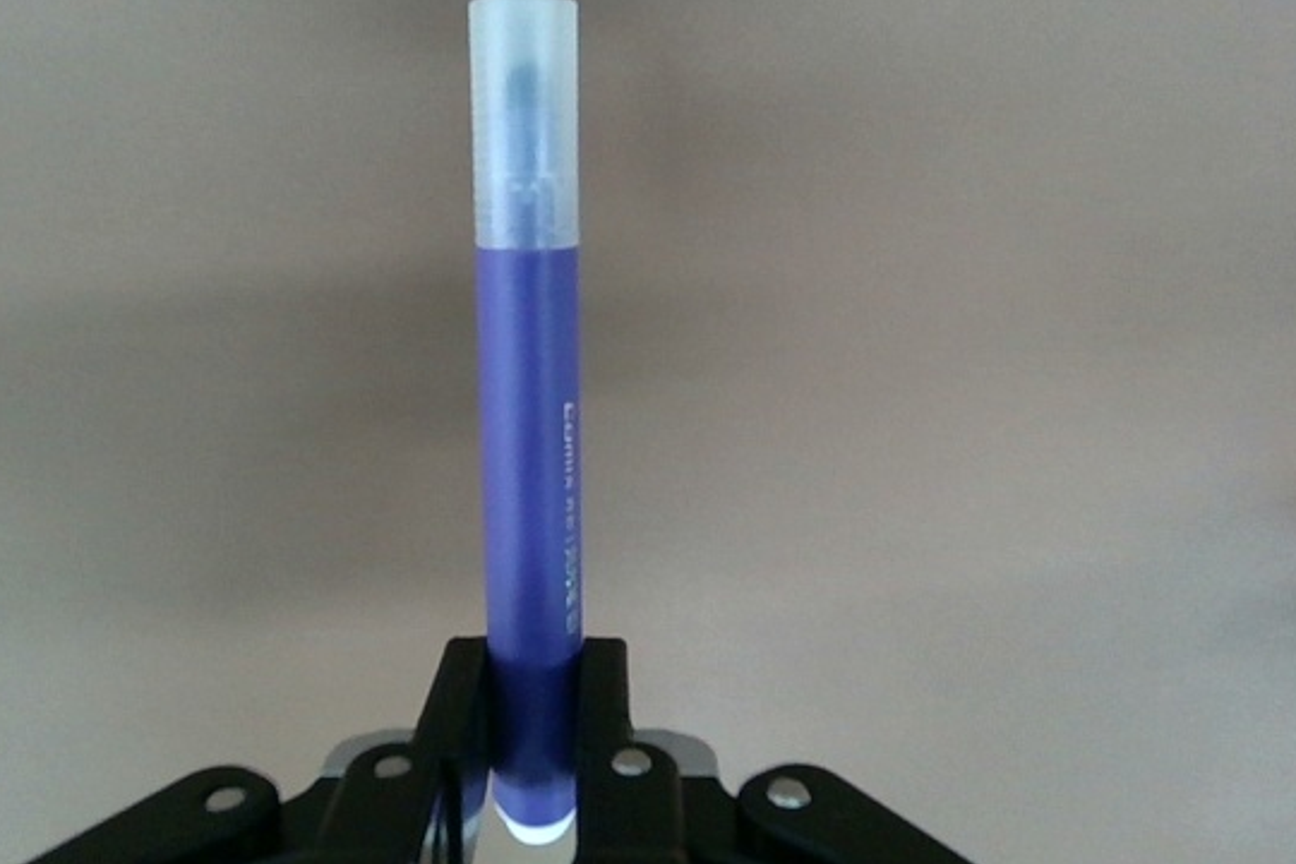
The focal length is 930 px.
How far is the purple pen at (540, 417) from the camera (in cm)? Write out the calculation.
True size ≈ 1.5 cm
Endpoints: (481, 417), (577, 417)
Size in pixels = 577 - 481 = 96 px
Depth = focal length × true size / size in pixels = 930 × 1.5 / 96 = 14.5 cm
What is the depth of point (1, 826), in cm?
39.7
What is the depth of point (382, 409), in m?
0.312
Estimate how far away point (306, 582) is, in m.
0.345
